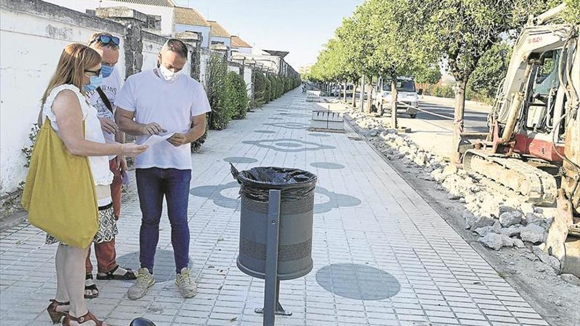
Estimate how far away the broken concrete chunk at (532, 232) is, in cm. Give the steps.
Opposite edges: (519, 233), (545, 233)
Physical size ~ 32.2 cm
Apparent size = 545 - 519 = 26 px
Focal length ~ 480 px
Depth = focal length * physical size / apparent size = 480 * 32.2 / 26 = 594.5 cm
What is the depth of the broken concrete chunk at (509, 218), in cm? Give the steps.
Opposite edges: (498, 216), (522, 216)
Physical size ~ 31.8 cm
Apparent size = 522 - 498 = 24 px
Depth = focal length * physical size / apparent size = 480 * 31.8 / 24 = 636.0 cm
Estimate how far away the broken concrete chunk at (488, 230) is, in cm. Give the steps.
Opposite edges: (477, 234), (501, 226)
Physical size ~ 32.0 cm
Apparent size = sqrt((501 - 477)**2 + (234 - 226)**2) = 25 px
Depth = focal length * physical size / apparent size = 480 * 32.0 / 25 = 614.4 cm
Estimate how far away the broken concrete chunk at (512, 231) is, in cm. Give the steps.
Opposite edges: (500, 230), (523, 226)
Physical size ~ 30.3 cm
Apparent size = sqrt((523 - 500)**2 + (230 - 226)**2) = 23 px
Depth = focal length * physical size / apparent size = 480 * 30.3 / 23 = 632.3 cm
